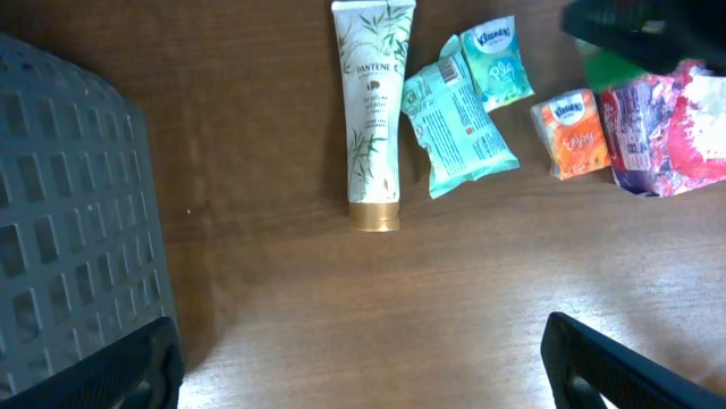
Operator: To separate the Pantene tube from the orange pack by inserting the gripper between them, on which side of the Pantene tube does it enter in the image, right or left?
Robot: Right
Operator: To have a horizontal scan of the image reach the teal wipes packet located at 455,130 only after the orange pack, should it begin at the left or right edge?
Robot: Right
Operator: If only the left half of the picture were kept, would the dark grey basket located at 84,273 be cropped out?
Robot: No
Operator: Discarding the one that sits higher in the picture, which of the Pantene tube or the orange pack is kept?
Robot: The orange pack
